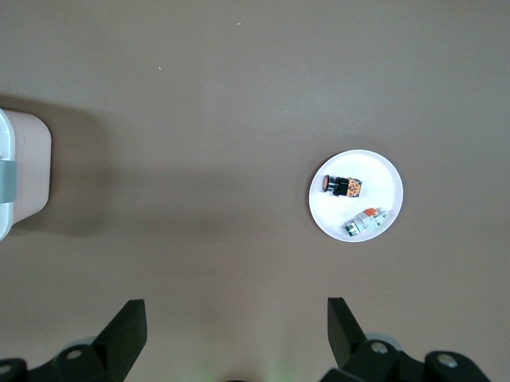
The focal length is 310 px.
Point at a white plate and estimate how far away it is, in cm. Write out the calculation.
Pixel: (331, 211)
Opposite edges: (309, 195), (402, 195)
Span in the image = 402 - 309 = 93 px
Actual span ≈ 18.3 cm
Depth = focal length × actual span / span in the image = 310 × 18.3 / 93 = 61.0 cm
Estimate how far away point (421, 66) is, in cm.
56.9
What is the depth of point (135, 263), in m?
0.649
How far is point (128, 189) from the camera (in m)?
0.618
